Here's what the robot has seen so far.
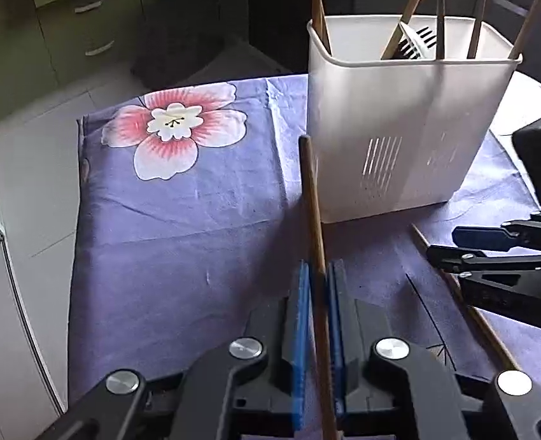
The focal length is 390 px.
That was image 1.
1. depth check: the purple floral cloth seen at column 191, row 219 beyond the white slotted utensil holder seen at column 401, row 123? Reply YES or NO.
YES.
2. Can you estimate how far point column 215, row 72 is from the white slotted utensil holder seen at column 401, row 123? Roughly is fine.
About 1.64 meters.
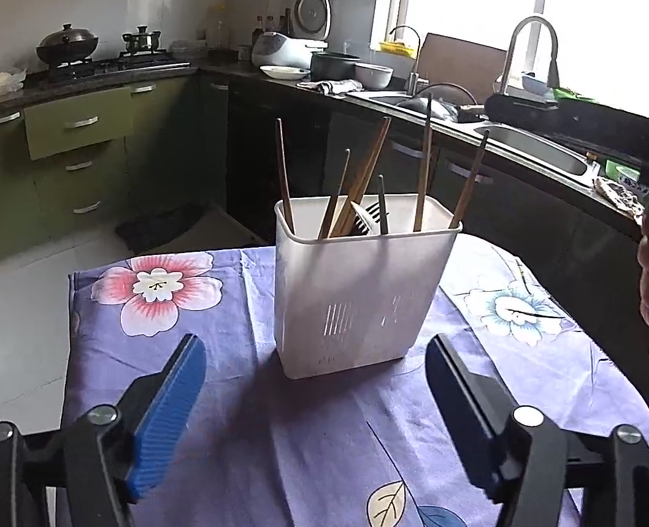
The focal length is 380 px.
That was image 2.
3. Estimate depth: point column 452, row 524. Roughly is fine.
About 0.23 meters.
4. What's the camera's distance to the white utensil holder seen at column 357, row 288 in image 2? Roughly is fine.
About 0.29 meters.
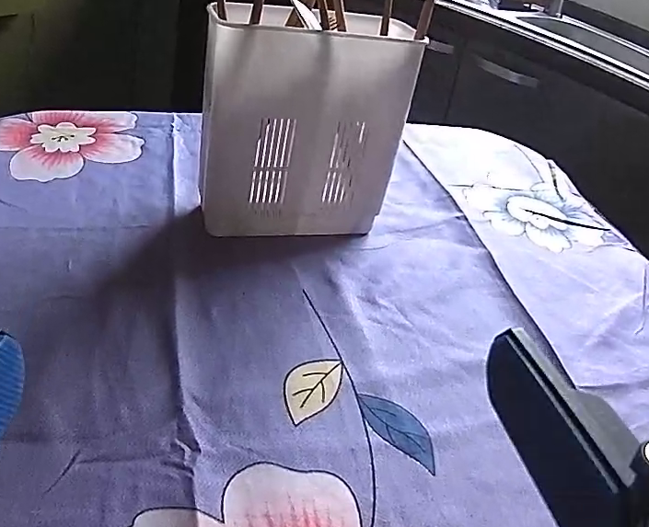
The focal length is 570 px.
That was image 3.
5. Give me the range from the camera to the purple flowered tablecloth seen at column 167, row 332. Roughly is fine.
About 0.32 meters.
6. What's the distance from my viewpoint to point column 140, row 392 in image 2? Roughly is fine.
About 0.09 meters.
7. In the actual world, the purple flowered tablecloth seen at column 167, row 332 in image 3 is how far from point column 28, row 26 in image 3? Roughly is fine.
About 1.68 meters.
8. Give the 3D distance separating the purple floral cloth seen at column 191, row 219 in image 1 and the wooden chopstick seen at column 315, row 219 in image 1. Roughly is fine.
About 0.21 meters.
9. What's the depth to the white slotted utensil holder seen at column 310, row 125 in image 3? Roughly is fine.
About 0.37 meters.
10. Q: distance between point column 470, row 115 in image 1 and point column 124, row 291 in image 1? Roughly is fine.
About 0.29 meters.
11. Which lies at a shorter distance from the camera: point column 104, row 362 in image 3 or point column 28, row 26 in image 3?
Point column 104, row 362 in image 3.
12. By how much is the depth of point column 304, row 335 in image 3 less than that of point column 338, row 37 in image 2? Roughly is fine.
1.28 meters.
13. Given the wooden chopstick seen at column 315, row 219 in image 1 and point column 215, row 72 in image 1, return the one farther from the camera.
Point column 215, row 72 in image 1.
